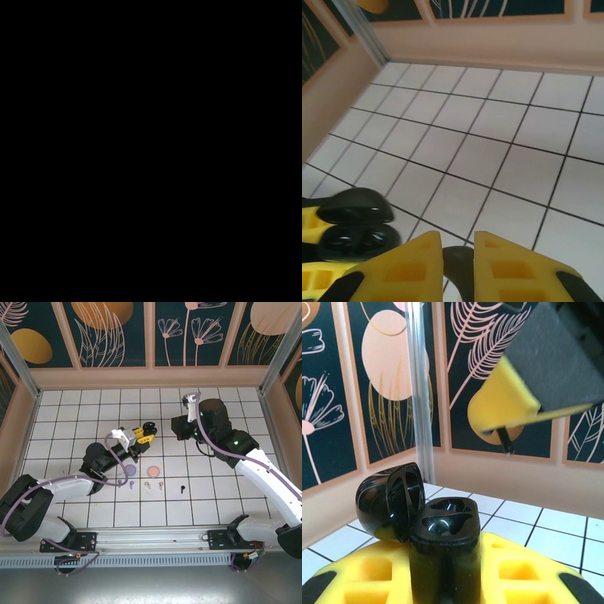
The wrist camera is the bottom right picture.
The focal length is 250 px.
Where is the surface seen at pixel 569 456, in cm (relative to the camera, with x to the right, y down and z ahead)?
(30.2, 0.9, 65.4)

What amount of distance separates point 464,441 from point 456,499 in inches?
28.12

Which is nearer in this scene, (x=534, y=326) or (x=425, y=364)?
(x=534, y=326)

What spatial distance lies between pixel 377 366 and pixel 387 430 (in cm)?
18.1

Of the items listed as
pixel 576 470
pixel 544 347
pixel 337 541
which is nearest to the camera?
pixel 544 347

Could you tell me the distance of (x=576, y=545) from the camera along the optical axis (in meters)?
0.496

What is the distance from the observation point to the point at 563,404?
0.400 feet

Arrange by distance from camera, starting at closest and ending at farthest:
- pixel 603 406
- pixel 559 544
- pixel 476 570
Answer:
pixel 476 570 → pixel 559 544 → pixel 603 406

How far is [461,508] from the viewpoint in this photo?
0.290 feet

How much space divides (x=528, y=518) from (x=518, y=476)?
163 mm

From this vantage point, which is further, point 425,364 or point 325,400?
point 425,364

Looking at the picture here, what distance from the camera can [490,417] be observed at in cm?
13.9

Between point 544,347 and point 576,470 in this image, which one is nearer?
point 544,347

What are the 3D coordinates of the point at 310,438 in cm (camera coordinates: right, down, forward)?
(-31.3, -3.1, 53.3)

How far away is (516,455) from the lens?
0.726 meters

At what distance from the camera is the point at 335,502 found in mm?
600

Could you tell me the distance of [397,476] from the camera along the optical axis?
0.258 ft

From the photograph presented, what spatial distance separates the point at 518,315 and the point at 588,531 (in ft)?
1.755

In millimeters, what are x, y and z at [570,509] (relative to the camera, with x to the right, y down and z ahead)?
(319, 152, 680)

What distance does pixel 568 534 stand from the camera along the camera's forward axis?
0.530 metres

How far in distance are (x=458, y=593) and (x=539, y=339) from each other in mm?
116

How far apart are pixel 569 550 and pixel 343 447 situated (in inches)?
21.68

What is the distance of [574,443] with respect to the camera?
0.641 metres
